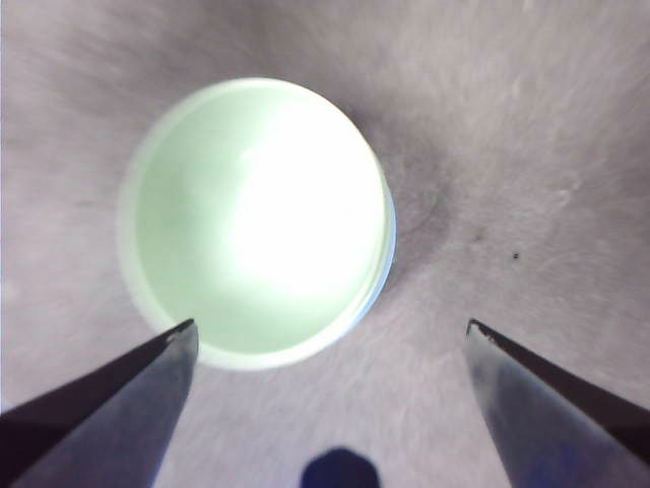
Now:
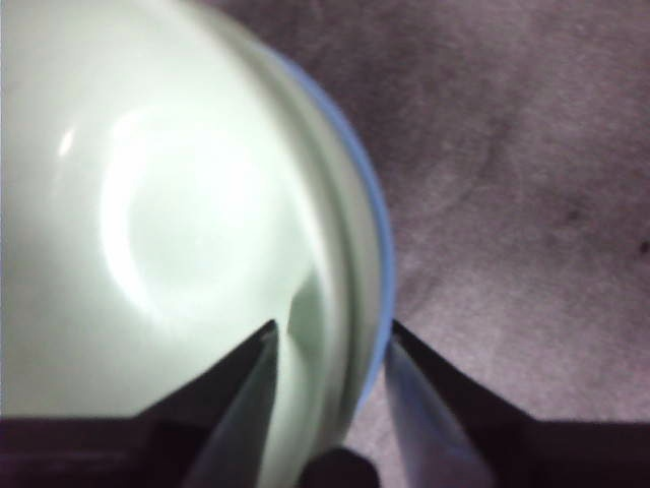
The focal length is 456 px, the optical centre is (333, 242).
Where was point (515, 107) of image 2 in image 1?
[450, 179]
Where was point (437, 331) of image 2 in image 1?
[403, 300]
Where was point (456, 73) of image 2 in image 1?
[421, 159]
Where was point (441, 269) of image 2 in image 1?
[408, 263]
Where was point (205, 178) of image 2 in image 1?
[283, 195]
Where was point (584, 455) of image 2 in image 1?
on the gripper
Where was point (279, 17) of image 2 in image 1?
hidden
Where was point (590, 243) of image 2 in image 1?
[488, 252]
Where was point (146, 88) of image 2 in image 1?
[264, 144]
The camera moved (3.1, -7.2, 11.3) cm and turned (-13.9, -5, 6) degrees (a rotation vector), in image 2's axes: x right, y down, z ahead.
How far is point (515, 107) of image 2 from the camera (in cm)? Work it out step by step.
In image 1: (450, 179)
Lens distortion: small
Corrected for the turn = (450, 179) rotated by (13.9, 5, -6) degrees = (489, 41)
Parallax in y = 41 − 107 = -66 px
Pixels from centre = 41 − 242 = -201 px
Depth = (focal length × move down − pixels from centre × move ahead) / parallax = (456 × (-7.2) − (-201) × 11.3) / (-66) = (-3283.2 − (-2271.3)) / (-66) = -1011.9 / (-66) = 15.3 cm
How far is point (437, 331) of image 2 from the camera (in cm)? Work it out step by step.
In image 1: (403, 300)
Lens distortion: small
Corrected for the turn = (403, 300) rotated by (13.9, 5, -6) degrees = (445, 179)
Parallax in y = 179 − 331 = -152 px
Pixels from centre = 179 − 242 = -63 px
Depth = (focal length × move down − pixels from centre × move ahead) / parallax = (456 × (-7.2) − (-63) × 11.3) / (-152) = (-3283.2 − (-711.9)) / (-152) = -2571.3 / (-152) = 16.9 cm
